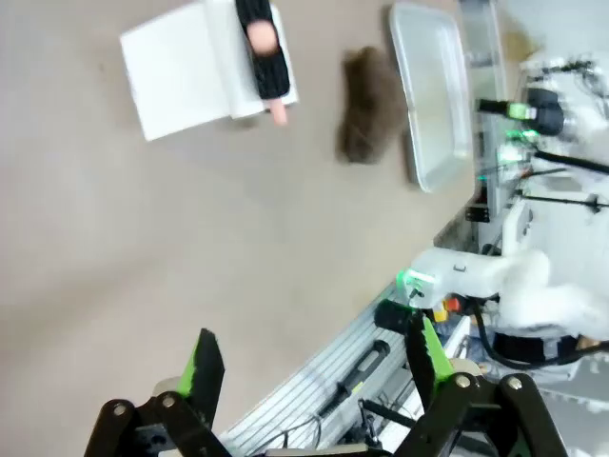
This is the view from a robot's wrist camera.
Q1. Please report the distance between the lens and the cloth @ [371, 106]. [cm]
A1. Maybe 43.4 cm.

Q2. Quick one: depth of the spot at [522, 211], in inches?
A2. It's roughly 90.3 in from the lens.

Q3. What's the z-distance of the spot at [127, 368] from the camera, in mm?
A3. About 285 mm.

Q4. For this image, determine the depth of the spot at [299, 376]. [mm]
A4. Maybe 673 mm.

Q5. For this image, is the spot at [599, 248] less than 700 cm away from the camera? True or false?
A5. true

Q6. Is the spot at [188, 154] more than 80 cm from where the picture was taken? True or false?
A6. false

